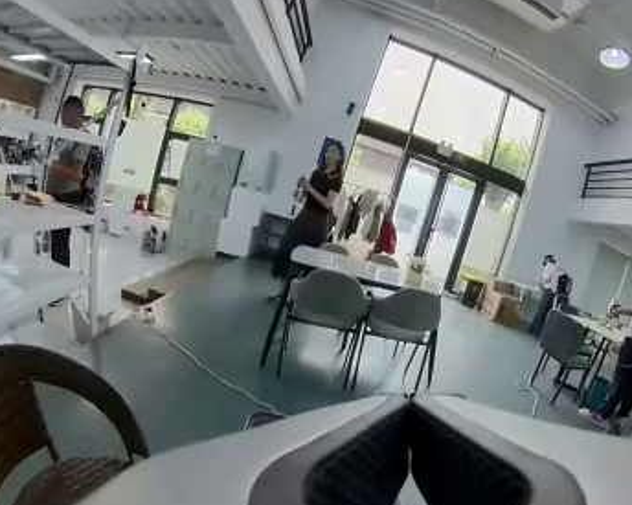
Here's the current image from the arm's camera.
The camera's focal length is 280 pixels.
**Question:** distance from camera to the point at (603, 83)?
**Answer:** 308 cm.

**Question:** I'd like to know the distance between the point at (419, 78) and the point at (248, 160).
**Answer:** 326 cm.

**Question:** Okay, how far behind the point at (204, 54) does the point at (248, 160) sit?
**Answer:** 93 cm.

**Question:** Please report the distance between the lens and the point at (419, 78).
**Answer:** 427 cm.

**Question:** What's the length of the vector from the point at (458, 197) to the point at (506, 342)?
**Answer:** 273 cm.

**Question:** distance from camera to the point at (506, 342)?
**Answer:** 295 cm.

